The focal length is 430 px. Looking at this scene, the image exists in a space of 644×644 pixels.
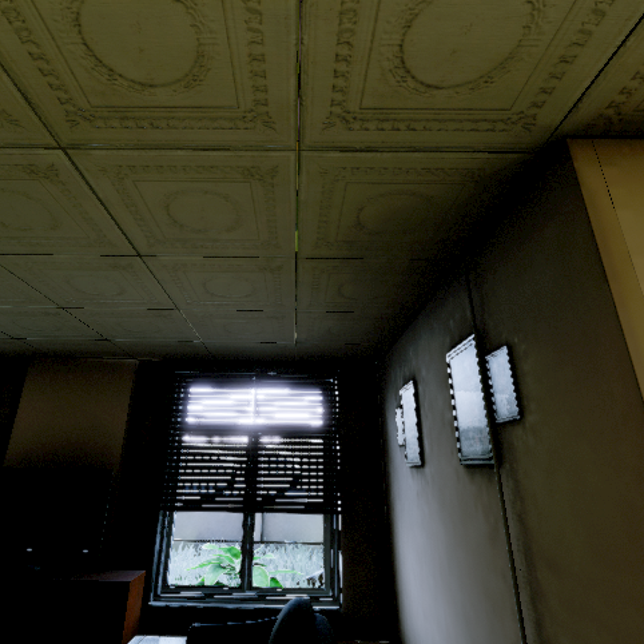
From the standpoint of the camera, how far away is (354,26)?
123 centimetres

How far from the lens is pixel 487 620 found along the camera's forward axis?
8.25 feet

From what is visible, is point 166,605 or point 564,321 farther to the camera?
point 166,605

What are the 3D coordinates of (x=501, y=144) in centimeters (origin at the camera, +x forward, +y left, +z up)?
(175, -73, 73)

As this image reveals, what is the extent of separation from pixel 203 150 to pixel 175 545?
10.9 metres

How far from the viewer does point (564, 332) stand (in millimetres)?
1756

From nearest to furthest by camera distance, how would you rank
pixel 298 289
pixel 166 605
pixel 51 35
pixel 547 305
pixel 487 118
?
pixel 51 35, pixel 487 118, pixel 547 305, pixel 298 289, pixel 166 605

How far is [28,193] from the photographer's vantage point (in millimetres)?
1959

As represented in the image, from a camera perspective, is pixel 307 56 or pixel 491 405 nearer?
pixel 307 56

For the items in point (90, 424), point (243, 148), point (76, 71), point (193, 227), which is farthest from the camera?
point (90, 424)

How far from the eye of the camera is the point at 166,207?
2112mm

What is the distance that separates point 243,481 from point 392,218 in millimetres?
3747

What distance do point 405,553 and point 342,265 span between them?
2969mm

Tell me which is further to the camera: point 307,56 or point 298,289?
point 298,289

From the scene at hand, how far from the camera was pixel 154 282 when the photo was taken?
3.02m

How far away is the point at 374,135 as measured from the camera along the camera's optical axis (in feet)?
5.48

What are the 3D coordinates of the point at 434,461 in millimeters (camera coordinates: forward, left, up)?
(3356, -821, -1017)

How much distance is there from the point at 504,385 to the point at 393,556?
328 cm

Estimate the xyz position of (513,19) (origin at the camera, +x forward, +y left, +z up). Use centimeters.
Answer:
(124, -56, 90)

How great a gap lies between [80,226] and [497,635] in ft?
10.1

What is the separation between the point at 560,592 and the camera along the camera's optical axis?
1.84 meters

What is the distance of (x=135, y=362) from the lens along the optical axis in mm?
5175

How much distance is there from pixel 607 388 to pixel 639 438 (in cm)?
18
